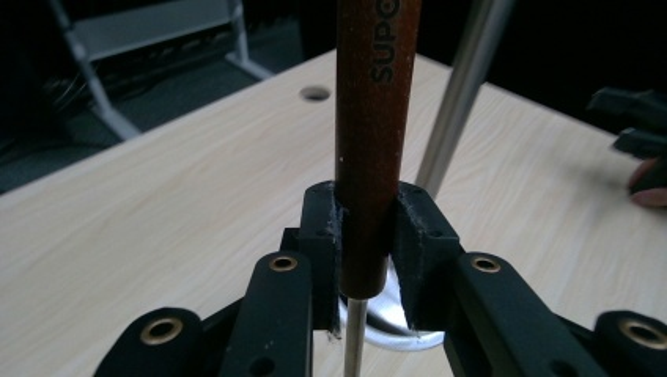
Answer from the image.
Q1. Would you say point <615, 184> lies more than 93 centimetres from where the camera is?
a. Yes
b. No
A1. b

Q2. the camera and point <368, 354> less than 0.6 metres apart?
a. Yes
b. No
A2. a

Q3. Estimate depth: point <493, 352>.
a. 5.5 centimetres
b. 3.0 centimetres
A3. a

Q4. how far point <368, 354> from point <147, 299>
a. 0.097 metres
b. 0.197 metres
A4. b

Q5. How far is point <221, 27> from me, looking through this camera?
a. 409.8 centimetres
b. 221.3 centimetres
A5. b

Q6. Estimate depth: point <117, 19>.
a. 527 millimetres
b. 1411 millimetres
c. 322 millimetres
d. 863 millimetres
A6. b

